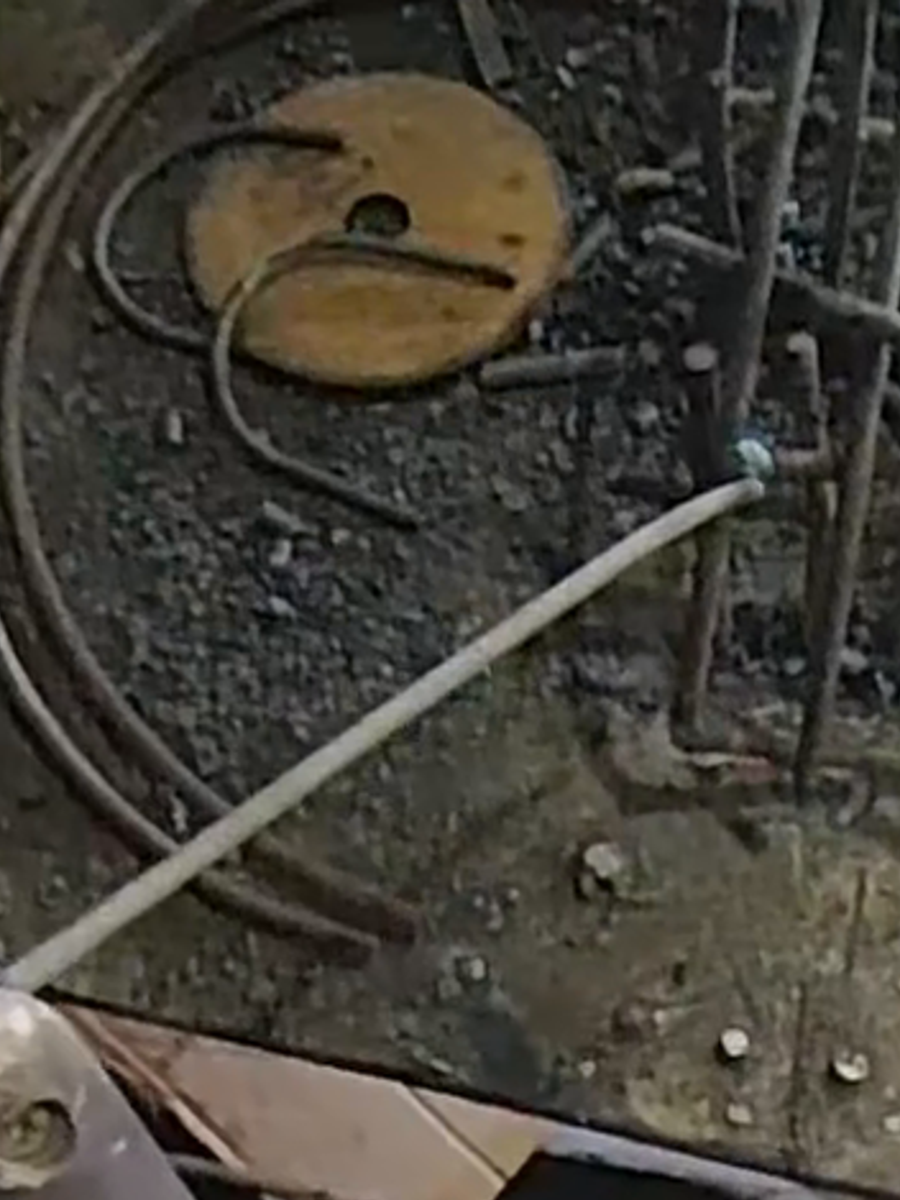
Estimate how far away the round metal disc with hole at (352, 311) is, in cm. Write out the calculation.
Edge pixels: (184, 229), (569, 229)
Physical size ≈ 9.2 cm
Size in the image = 569 − 184 = 385 px
Focal length ≈ 1810 px
Depth = focal length × physical size / size in the image = 1810 × 9.2 / 385 = 43.3 cm
